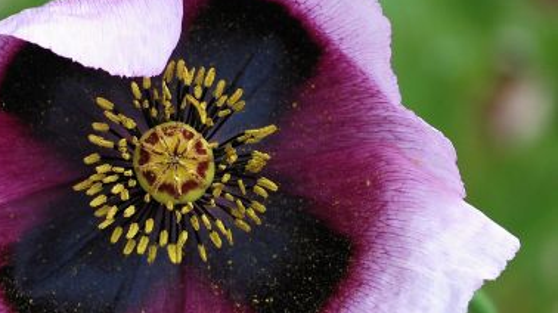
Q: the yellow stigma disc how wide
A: 13 mm wide.
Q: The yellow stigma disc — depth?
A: 315 mm.
